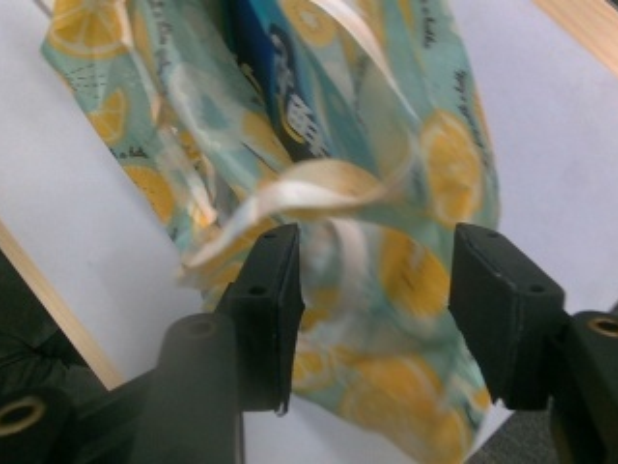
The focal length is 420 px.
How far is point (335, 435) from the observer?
0.34 m

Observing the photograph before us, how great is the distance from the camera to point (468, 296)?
8.6 centimetres

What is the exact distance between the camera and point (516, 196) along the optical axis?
1.162 feet

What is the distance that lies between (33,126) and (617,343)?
18.57 inches

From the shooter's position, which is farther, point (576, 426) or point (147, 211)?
point (147, 211)

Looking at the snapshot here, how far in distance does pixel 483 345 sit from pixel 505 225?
30.5 centimetres

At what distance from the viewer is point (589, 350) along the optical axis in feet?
0.19

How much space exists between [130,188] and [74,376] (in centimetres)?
27.4

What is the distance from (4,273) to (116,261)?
0.22 metres

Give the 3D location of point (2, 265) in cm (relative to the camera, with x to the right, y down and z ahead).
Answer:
(-34.8, 3.9, 50.2)

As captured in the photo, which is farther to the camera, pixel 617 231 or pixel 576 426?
pixel 617 231

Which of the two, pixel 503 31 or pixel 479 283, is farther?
pixel 503 31

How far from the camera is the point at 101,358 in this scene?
1.207ft

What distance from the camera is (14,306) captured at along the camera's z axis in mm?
517

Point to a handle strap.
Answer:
(317, 190)

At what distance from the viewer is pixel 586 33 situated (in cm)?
37.8

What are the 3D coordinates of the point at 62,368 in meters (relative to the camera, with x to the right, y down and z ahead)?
(-0.303, 0.168, 0.538)

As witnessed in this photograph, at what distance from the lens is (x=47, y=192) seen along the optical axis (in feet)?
1.29
